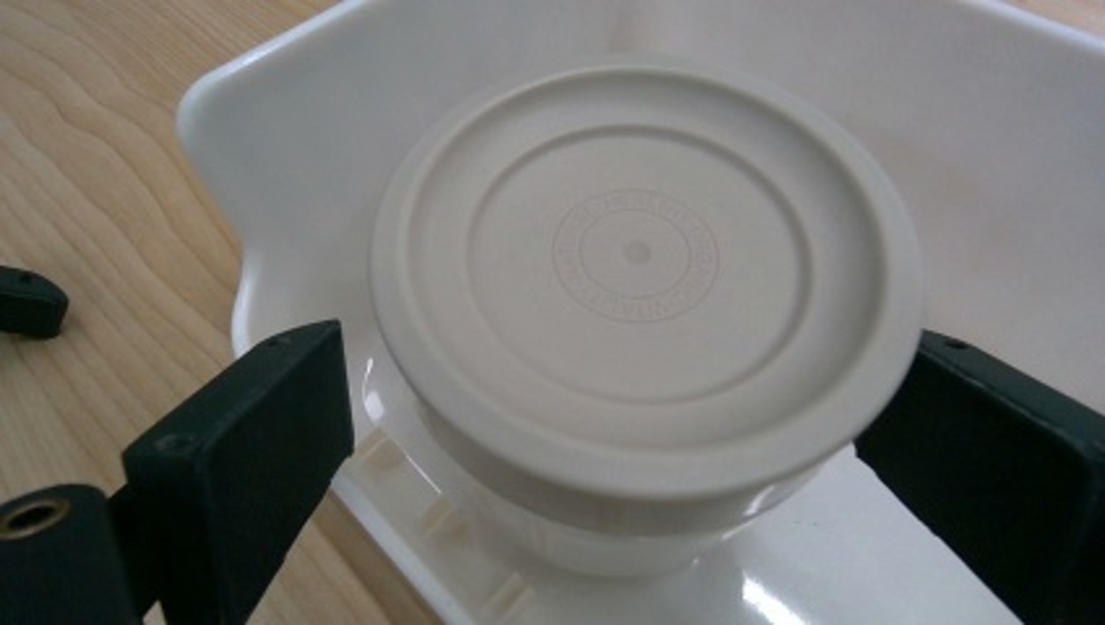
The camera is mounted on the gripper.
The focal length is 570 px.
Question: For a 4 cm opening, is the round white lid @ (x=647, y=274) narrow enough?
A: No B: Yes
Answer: A

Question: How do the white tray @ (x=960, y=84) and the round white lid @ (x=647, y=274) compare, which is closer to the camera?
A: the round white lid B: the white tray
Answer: A

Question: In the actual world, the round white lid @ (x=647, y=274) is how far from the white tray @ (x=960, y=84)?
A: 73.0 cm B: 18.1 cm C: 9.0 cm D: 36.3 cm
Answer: C

